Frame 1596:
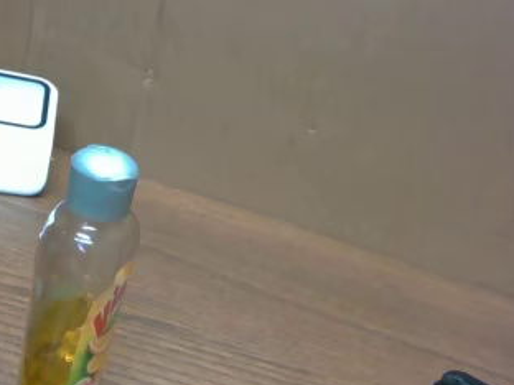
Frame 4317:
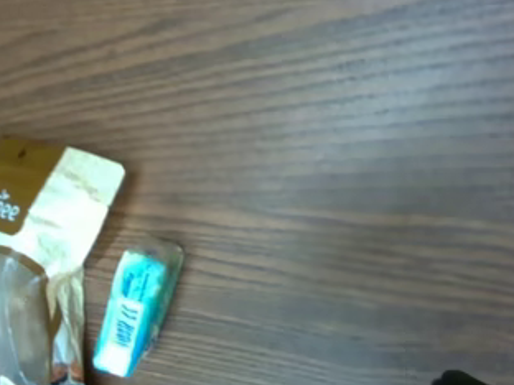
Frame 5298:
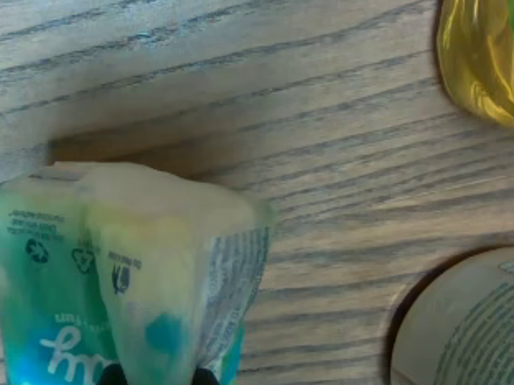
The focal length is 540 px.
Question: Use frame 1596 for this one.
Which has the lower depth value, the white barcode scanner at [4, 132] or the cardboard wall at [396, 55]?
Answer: the white barcode scanner

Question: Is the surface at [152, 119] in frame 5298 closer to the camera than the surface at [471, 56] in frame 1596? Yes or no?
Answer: yes

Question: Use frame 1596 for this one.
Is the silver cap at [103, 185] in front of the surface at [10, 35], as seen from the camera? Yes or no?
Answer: yes

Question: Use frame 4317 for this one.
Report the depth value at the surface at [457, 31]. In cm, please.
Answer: 30.3 centimetres

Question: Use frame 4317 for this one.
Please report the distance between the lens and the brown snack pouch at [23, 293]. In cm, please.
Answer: 31.9 centimetres

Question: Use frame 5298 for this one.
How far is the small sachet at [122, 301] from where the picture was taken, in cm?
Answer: 8.0 centimetres

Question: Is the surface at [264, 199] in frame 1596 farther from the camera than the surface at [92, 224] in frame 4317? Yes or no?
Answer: yes

